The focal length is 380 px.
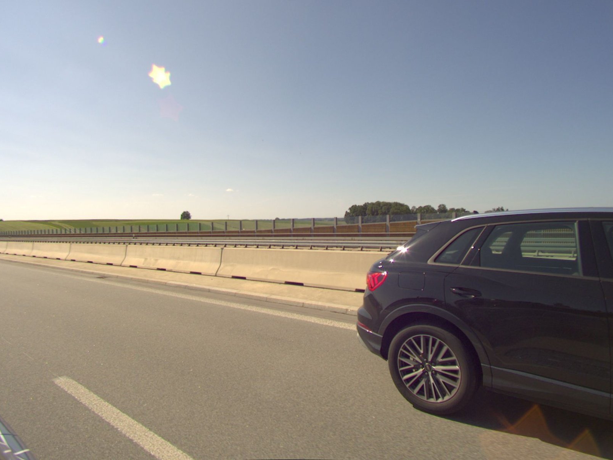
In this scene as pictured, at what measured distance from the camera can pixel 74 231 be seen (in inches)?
2231

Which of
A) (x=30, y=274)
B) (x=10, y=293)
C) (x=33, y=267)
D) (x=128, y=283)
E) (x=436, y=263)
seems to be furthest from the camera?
(x=33, y=267)

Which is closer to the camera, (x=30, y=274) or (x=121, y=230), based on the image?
(x=30, y=274)

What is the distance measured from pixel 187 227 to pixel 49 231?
42.0m

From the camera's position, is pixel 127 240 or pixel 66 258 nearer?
pixel 66 258

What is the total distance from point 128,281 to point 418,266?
416 inches

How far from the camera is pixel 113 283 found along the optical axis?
11.6 metres

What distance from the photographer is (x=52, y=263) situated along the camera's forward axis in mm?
18263

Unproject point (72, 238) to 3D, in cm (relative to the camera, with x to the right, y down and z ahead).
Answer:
(-3557, 117, 5674)

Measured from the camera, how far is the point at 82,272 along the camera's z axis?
47.1ft

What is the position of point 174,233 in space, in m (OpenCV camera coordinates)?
(-13.75, 0.35, 39.15)

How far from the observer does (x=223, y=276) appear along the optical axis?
10.6 m

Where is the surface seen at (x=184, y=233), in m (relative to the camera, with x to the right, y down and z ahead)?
(-12.21, 0.32, 37.91)

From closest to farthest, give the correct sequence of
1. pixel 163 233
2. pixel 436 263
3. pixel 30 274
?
pixel 436 263 < pixel 30 274 < pixel 163 233

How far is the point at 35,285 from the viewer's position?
1130 centimetres

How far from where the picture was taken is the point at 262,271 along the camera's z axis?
9865 millimetres

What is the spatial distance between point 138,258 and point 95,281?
2.15m

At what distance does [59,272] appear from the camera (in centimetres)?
1533

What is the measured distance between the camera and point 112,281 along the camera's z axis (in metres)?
12.0

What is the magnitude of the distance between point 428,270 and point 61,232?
69953mm

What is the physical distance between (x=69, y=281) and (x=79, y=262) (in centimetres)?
557

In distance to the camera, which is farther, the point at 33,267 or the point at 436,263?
the point at 33,267

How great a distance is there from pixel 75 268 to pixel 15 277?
7.14 feet
